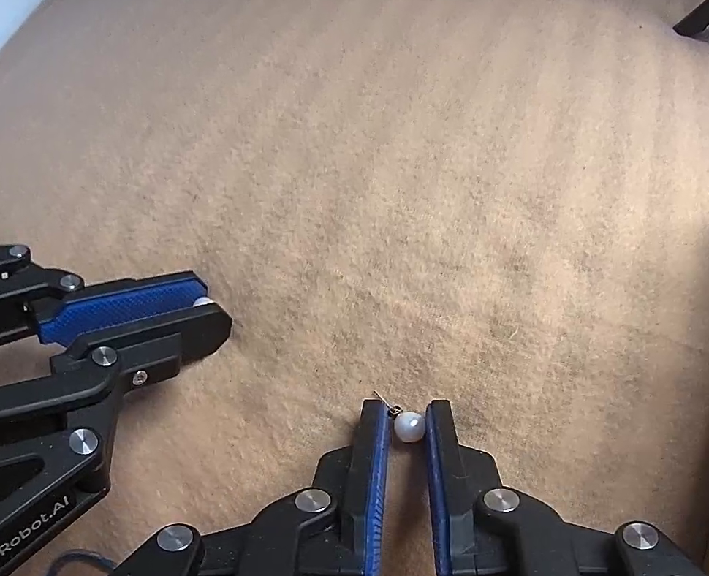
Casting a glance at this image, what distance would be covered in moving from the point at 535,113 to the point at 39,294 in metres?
0.189

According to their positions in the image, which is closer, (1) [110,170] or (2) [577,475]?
(2) [577,475]

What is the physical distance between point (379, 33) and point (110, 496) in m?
0.226

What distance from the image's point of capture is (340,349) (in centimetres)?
13.5

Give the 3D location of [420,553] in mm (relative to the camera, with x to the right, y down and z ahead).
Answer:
(17, 73, 108)

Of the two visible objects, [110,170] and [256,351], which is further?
[110,170]

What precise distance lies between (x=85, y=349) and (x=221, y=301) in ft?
0.172

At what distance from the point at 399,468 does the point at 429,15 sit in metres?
0.203

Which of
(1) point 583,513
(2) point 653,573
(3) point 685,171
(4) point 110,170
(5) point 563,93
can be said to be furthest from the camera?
(4) point 110,170

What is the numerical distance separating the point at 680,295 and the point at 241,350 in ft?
0.481

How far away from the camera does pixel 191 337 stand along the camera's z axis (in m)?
0.134

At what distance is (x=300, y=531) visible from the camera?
71 millimetres

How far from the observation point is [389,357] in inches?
5.18

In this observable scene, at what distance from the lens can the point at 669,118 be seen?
14.9 cm

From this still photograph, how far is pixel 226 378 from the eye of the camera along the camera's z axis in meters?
0.138

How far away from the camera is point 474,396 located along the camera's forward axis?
12.3cm

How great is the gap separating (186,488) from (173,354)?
44 millimetres

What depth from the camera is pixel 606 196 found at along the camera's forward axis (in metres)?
0.140

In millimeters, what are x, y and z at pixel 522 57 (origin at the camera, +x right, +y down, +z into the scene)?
(72, -105, 173)

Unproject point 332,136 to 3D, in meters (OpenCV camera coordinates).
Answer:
(-0.010, -0.059, 0.169)

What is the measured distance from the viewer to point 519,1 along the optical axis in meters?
0.192

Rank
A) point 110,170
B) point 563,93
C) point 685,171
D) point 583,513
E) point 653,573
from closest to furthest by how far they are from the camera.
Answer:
point 653,573
point 583,513
point 685,171
point 563,93
point 110,170

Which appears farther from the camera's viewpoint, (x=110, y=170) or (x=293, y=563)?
(x=110, y=170)
